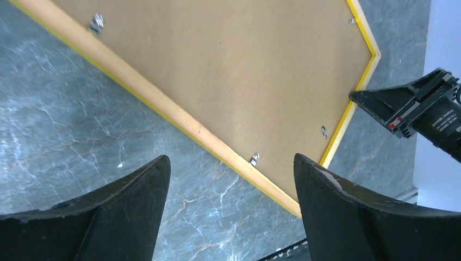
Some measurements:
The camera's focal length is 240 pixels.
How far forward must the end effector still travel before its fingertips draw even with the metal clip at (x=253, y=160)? The forward offset of the metal clip at (x=253, y=160) from the gripper's fingertips along the approach axis is 8.1 centimeters.
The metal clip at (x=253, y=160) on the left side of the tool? no
